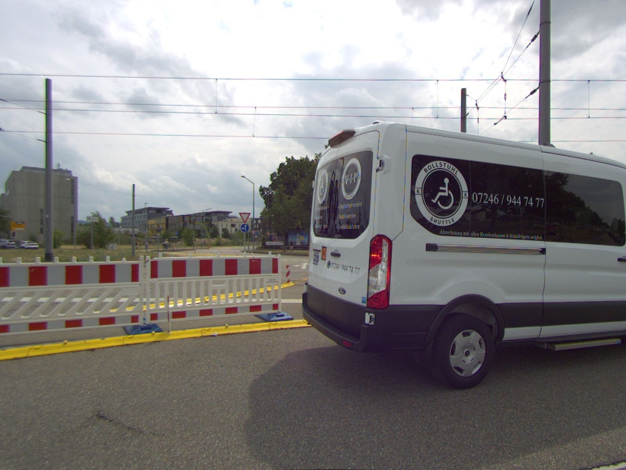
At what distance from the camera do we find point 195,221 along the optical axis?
2622 inches

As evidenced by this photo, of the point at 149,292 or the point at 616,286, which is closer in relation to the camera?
the point at 616,286

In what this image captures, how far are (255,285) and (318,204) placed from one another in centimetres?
609

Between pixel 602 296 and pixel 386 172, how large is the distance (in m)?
3.15

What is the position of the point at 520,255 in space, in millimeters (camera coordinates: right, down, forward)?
(2134, 208, 3847)

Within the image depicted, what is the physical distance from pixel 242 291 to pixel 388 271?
5.98 m

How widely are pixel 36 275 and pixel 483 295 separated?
5.59 meters

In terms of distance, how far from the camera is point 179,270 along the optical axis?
6.20m

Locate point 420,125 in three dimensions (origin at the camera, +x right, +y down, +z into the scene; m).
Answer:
(0.98, -0.97, 3.49)

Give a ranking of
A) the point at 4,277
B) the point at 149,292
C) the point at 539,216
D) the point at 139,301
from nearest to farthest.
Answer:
the point at 539,216 → the point at 4,277 → the point at 139,301 → the point at 149,292

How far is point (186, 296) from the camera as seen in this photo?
316 inches

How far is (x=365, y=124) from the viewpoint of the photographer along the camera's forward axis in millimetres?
3315

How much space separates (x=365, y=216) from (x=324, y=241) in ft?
1.90

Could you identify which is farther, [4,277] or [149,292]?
[149,292]

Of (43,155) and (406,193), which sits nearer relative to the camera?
(406,193)

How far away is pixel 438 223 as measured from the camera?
3549 mm

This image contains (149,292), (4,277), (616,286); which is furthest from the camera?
(149,292)

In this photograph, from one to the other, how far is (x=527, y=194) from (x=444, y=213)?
46.6 inches

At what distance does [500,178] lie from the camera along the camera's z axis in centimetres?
376

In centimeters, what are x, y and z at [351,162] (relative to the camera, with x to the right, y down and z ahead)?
(33, -59, 329)

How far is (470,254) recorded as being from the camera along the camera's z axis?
143 inches

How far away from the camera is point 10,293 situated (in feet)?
27.3

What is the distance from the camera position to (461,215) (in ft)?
12.2
